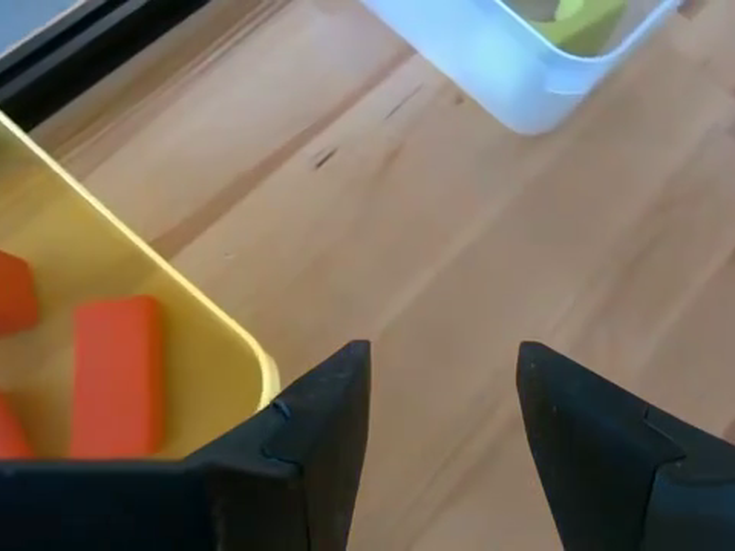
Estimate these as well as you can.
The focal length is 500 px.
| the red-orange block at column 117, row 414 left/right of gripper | left |
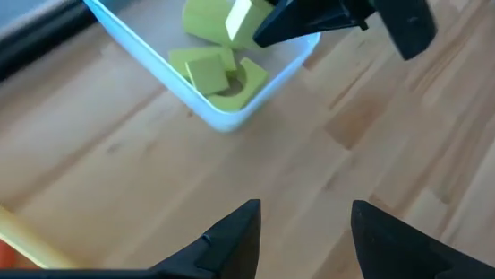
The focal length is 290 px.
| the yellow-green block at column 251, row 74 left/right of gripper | left |
